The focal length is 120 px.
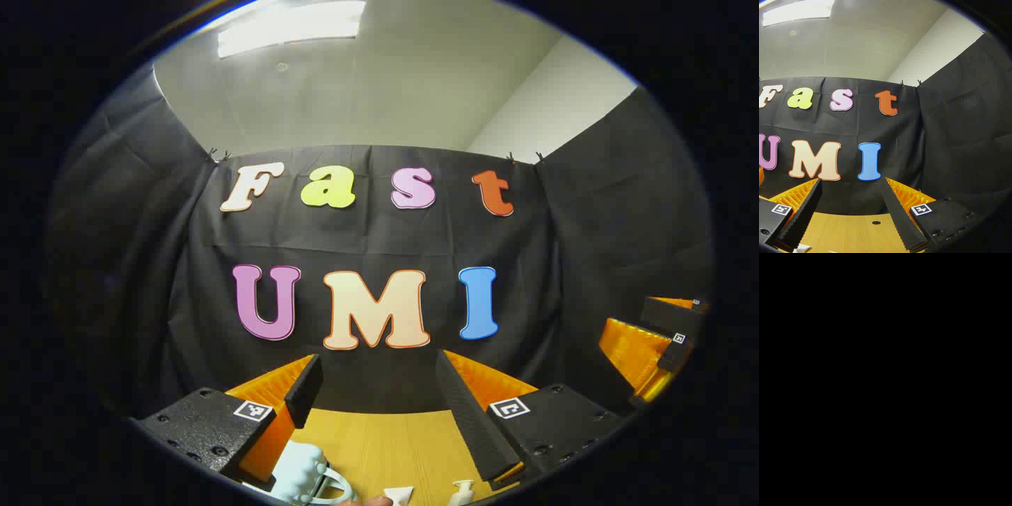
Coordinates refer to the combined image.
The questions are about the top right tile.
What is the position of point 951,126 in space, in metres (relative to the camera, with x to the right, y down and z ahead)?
(0.540, -0.001, 0.856)

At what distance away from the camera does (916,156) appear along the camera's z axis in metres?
0.99

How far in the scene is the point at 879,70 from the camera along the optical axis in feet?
9.38

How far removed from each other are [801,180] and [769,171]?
0.30m

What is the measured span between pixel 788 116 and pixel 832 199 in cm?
85.3

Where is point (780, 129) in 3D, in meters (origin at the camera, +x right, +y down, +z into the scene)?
(-0.834, 0.023, 0.689)

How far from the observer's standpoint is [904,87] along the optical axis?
52.25 inches

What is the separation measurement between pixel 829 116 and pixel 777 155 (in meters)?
0.58

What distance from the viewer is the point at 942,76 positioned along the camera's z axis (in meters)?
1.03

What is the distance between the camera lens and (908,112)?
115.3cm

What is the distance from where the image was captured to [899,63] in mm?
2626

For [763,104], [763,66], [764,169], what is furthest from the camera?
[763,66]

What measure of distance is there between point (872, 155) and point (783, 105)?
0.95m

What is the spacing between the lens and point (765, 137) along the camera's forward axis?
60.2cm

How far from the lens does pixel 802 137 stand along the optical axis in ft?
2.45

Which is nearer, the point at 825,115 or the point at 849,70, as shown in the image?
the point at 825,115

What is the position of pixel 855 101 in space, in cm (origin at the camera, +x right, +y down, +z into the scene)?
(-26.8, -26.1, 105.4)

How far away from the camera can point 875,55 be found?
2.36 meters

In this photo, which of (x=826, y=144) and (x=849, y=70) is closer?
(x=826, y=144)

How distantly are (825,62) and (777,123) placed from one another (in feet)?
7.95

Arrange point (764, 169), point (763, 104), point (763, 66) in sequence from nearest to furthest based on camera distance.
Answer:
point (764, 169), point (763, 104), point (763, 66)

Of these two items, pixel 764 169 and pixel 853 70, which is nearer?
pixel 764 169

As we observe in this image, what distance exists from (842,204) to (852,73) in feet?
10.48
